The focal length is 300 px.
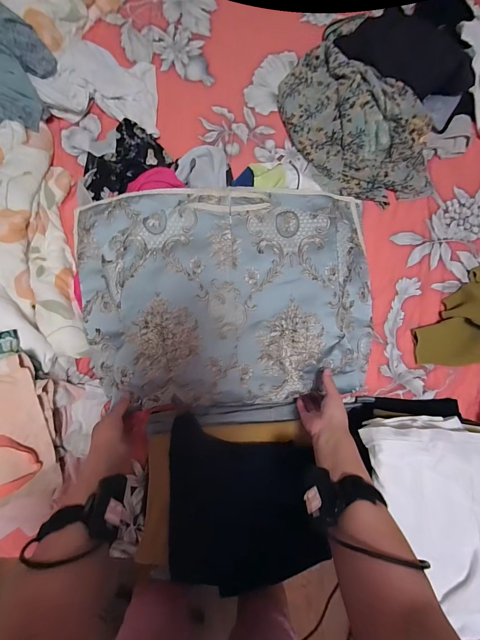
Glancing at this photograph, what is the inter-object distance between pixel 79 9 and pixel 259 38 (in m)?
0.425

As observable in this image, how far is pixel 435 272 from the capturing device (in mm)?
677

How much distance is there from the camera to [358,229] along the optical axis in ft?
2.247

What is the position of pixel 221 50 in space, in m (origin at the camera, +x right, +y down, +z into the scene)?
(-0.047, -0.674, 0.739)

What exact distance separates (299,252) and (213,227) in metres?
0.181

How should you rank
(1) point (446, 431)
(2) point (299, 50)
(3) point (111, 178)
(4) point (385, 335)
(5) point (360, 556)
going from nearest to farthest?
(5) point (360, 556) < (1) point (446, 431) < (3) point (111, 178) < (4) point (385, 335) < (2) point (299, 50)

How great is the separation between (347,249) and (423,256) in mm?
237

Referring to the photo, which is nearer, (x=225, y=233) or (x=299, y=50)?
(x=225, y=233)

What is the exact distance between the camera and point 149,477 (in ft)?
1.852

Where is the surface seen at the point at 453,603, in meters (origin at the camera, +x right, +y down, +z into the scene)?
(0.336, 0.446, 0.465)

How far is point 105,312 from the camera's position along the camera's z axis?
582mm

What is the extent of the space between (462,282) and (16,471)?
98.4cm

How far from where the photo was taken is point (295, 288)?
588 millimetres

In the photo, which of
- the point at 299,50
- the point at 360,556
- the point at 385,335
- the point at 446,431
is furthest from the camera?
the point at 299,50

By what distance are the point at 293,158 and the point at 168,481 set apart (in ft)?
2.494

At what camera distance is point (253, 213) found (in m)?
0.615

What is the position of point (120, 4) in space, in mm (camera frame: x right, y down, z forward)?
(-292, -772, 724)

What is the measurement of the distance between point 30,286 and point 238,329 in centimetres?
42.6

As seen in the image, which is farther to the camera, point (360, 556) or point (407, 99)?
point (407, 99)

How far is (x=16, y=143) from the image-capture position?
2.026 ft

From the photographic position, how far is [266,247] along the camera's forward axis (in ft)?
1.954

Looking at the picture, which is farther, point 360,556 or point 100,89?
point 100,89

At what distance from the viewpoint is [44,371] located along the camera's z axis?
57.1 centimetres
